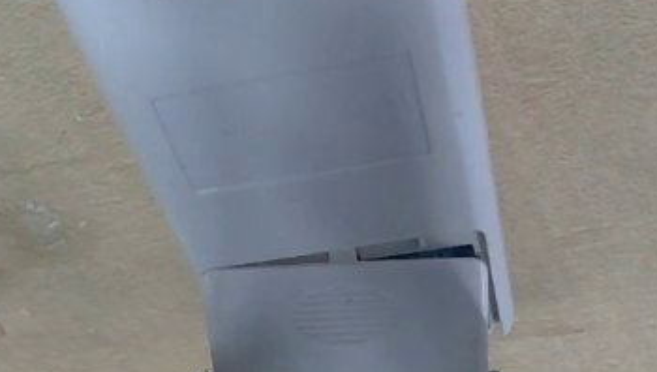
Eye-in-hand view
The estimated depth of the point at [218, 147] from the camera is 123 millimeters.
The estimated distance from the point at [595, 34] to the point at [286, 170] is 53 millimeters.
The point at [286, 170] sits 124 millimeters from the camera.
